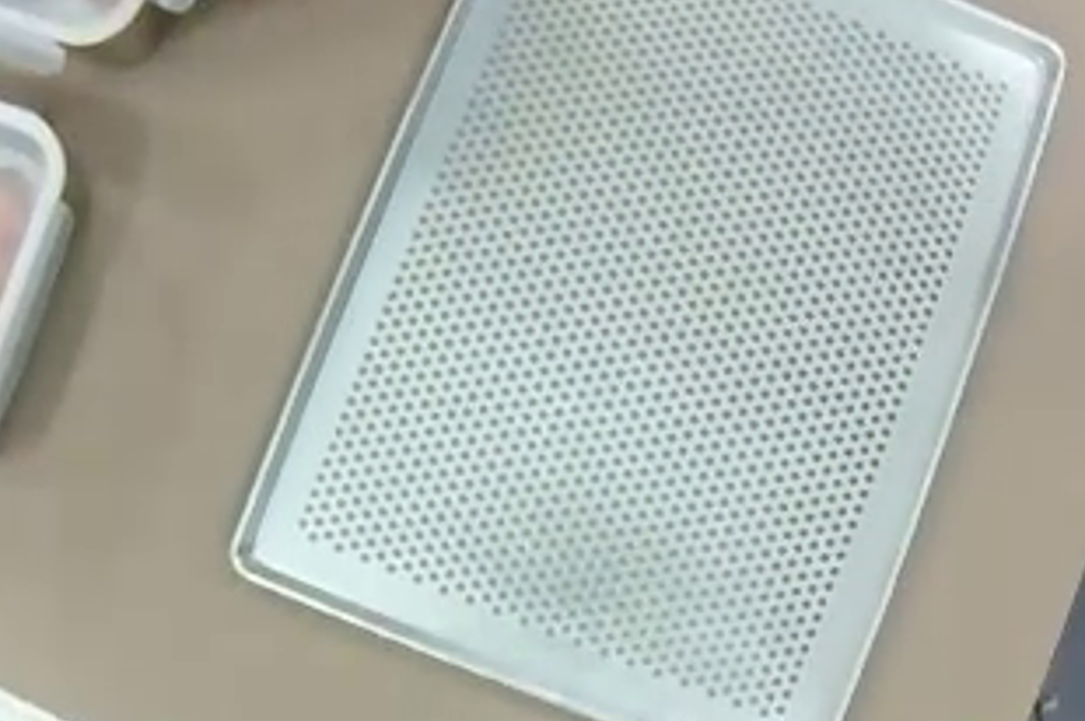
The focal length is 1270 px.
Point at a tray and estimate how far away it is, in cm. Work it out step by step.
Pixel: (617, 411)
Edge pixels: (372, 198), (947, 428)
Size in pixels = sqrt((947 - 372)**2 + (428 - 198)**2) = 619 px
Actual size ~ 30.9 cm
Distance = focal length * actual size / size in pixels = 1270 * 30.9 / 619 = 63.4 cm
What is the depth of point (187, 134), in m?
0.630
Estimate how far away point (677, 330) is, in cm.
61.9
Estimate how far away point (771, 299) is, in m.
0.620
